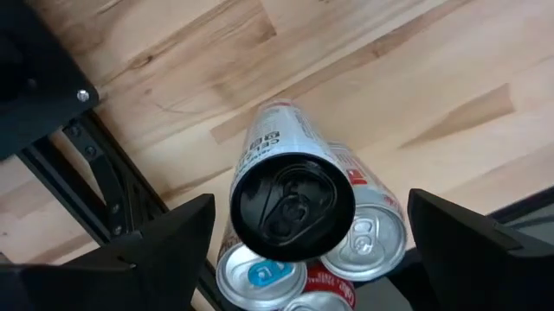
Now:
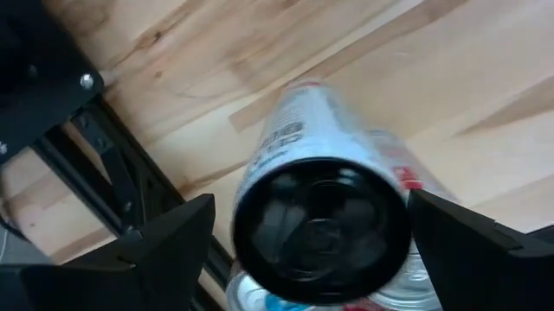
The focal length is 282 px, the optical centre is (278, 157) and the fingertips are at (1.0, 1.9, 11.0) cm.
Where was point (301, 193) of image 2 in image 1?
[280, 178]
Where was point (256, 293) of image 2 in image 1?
[241, 267]
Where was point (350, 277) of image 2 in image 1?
[313, 240]
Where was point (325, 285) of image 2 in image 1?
[295, 248]
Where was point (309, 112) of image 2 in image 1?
[283, 124]
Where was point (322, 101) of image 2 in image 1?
[292, 117]
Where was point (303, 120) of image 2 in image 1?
[279, 129]
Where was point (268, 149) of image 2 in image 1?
[257, 148]
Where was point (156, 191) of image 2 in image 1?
[141, 196]
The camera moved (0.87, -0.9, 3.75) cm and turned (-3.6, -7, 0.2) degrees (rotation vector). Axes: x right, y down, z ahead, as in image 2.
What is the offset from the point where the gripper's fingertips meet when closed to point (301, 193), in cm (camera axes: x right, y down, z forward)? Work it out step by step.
Match in image 1: (280, 178)
Lens distortion: small
Corrected for the turn = (280, 178) rotated by (3.6, 7, -0.2) degrees = (315, 160)
Parallax in y = 160 - 193 = -33 px
Pixels from centre = 160 - 157 = 3 px
Depth = (focal length · move down - pixels from centre · move ahead) / parallax = (282 · (-0.9) - 3 · 3.75) / (-33) = (-253.8 - 11.25) / (-33) = -265.05 / (-33) = 8.0 cm
Right of the camera = (x - centre x) · depth / focal length = (301 - 278) · 8.0 / 282 = 0.7 cm
Down from the camera = (y - centre y) · depth / focal length = (193 - 157) · 8.0 / 282 = 1.0 cm
From the fingertips = (right, down, depth) - fingertips = (0.7, 1.0, 8.0) - (1.0, 1.9, 11.0) = (-0.3, -0.9, -3.0) cm
Would closing now pinch that exact spot? no
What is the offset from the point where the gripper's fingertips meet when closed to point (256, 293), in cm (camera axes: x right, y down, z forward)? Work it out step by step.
Match in image 1: (241, 267)
Lens distortion: small
Corrected for the turn = (241, 267) rotated by (3.6, 7, -0.2) degrees = (276, 246)
Parallax in y = 246 - 293 = -47 px
Pixels from centre = 246 - 157 = 89 px
Depth = (focal length · move down - pixels from centre · move ahead) / parallax = (282 · (-0.9) - 89 · 3.75) / (-47) = (-253.8 - 333.75) / (-47) = -587.55 / (-47) = 12.5 cm
Right of the camera = (x - centre x) · depth / focal length = (256 - 278) · 12.5 / 282 = -1.0 cm
Down from the camera = (y - centre y) · depth / focal length = (293 - 157) · 12.5 / 282 = 6.0 cm
From the fingertips = (right, down, depth) - fingertips = (-1.0, 6.0, 12.5) - (1.0, 1.9, 11.0) = (-2.0, 4.1, 1.5) cm
Would closing now pinch that exact spot? no
